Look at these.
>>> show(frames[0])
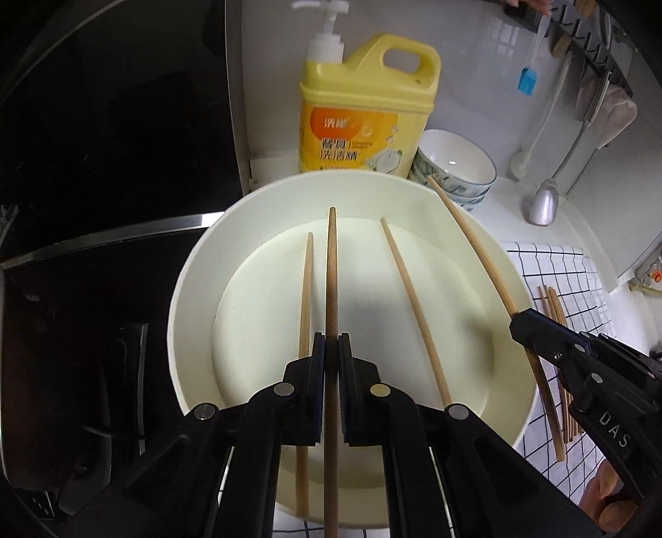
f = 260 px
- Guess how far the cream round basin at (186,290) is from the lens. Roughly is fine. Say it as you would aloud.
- sixteen centimetres
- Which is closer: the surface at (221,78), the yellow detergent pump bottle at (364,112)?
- the surface at (221,78)
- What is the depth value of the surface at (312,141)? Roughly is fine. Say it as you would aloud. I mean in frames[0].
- twenty-two centimetres
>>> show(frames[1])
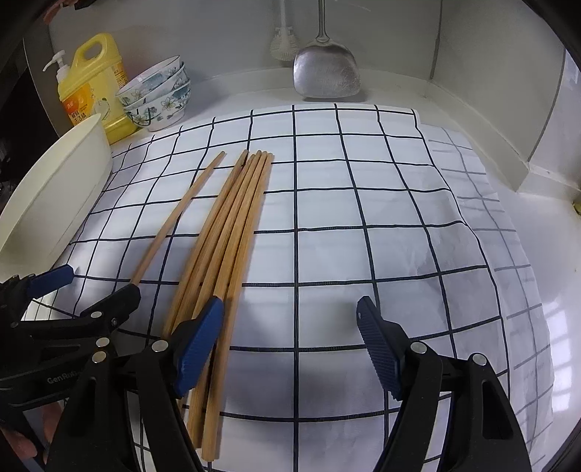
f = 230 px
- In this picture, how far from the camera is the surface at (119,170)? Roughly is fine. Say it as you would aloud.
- twenty-three centimetres
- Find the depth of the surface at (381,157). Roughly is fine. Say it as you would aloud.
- twenty centimetres
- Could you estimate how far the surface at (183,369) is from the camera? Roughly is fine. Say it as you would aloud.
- six centimetres
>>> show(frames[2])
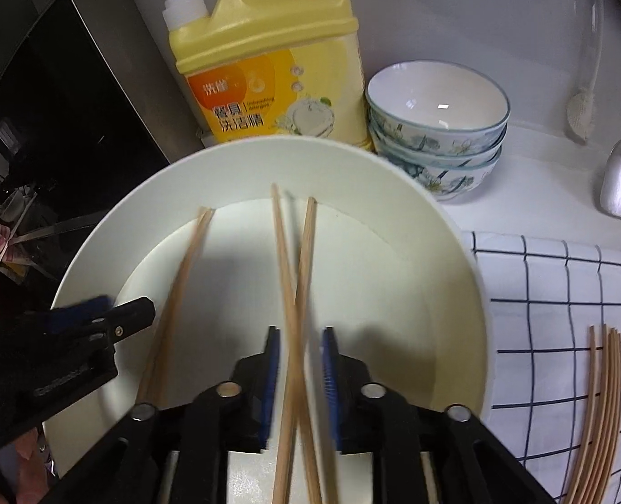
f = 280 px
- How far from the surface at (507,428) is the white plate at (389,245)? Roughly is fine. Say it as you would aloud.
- fifteen centimetres
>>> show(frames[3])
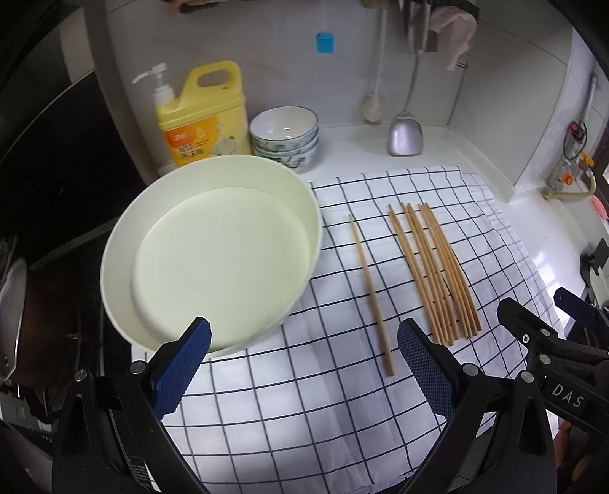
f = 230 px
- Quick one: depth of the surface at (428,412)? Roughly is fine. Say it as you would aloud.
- twenty centimetres
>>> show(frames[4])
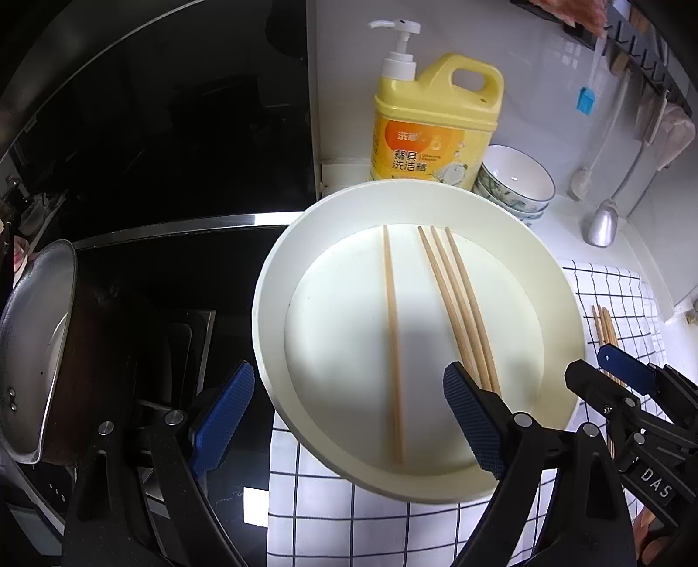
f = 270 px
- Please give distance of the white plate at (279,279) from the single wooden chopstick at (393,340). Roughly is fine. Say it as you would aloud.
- eleven centimetres
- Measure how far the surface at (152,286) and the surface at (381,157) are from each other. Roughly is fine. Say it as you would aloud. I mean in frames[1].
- twenty-two centimetres
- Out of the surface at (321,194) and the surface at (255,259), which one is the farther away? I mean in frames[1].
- the surface at (321,194)
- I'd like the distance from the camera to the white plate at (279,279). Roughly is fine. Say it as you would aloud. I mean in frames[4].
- twenty-two centimetres
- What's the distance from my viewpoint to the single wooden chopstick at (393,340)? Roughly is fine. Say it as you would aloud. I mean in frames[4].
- twenty-three centimetres
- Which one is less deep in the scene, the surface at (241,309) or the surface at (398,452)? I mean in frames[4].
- the surface at (398,452)
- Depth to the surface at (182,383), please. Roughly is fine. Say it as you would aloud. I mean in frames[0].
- twelve centimetres
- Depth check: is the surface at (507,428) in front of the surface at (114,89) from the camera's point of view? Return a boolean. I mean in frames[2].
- true
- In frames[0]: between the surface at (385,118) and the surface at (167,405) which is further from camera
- the surface at (385,118)
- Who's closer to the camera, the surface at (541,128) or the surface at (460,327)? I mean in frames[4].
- the surface at (460,327)
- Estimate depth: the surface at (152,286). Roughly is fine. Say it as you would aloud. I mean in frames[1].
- thirteen centimetres
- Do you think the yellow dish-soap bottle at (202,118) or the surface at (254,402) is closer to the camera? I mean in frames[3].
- the surface at (254,402)
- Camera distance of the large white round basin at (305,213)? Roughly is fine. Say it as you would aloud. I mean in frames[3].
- thirty centimetres
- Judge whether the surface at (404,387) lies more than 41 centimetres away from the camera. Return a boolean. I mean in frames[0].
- false
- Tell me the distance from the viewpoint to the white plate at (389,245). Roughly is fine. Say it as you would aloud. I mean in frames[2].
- nineteen centimetres
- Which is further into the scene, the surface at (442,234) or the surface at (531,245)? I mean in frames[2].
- the surface at (531,245)
